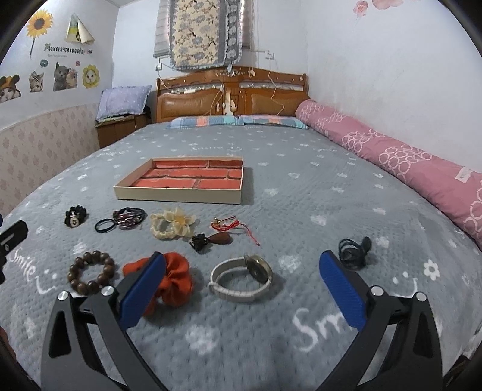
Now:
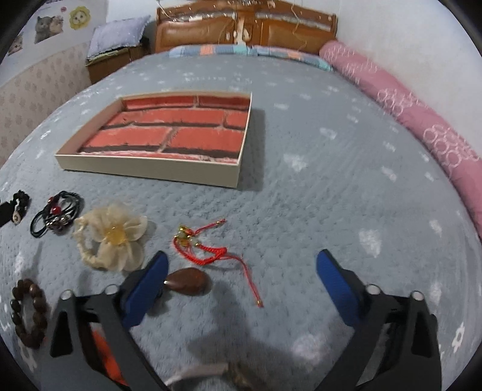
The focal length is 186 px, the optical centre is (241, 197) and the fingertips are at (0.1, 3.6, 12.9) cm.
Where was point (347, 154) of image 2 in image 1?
[306, 184]
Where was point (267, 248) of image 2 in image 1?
[258, 225]
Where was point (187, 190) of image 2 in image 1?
[213, 206]
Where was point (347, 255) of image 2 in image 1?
[303, 225]
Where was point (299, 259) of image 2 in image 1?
[276, 228]
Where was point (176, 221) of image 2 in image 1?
[211, 218]
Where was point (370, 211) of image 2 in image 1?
[319, 208]
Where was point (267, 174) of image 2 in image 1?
[256, 198]
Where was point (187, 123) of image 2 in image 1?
[205, 177]
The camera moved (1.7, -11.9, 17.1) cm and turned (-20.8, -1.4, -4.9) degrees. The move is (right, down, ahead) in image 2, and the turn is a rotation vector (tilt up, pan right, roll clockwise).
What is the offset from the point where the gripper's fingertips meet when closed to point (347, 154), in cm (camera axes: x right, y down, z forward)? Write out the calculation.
In image 1: (306, 184)
Lens distortion: too large to triangulate
Estimated depth ≈ 28.0 cm
Right of the camera ≈ 18.4 cm
Down from the camera ≈ -7.4 cm
Offset = (right, down, depth) − fingertips = (18.4, -7.4, 28.0) − (0.1, 3.6, 12.9) = (18.3, -11.0, 15.1) cm
Would closing now pinch that exact spot? no
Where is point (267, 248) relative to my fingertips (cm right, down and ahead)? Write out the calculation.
In image 1: (258, 225)
Lens distortion: small
With the camera's turn undone = (258, 225) rotated by (20.8, 1.4, 4.9) degrees = (263, 158)
Disparity in y = 158 − 248 = -90 px
Pixels from centre = 158 − 197 = -39 px
Depth = (focal length × move down − pixels from centre × move ahead) / disparity = (186 × (-11.9) − (-39) × 17.1) / (-90) = (-2213.4 − (-666.9)) / (-90) = -1546.5 / (-90) = 17.2 cm
Right of the camera ≈ 2.4 cm
Down from the camera ≈ 4.9 cm
Offset = (right, down, depth) − fingertips = (2.4, 4.9, 17.2) − (0.1, 3.6, 12.9) = (2.3, 1.3, 4.3) cm
Would closing now pinch that exact spot? no
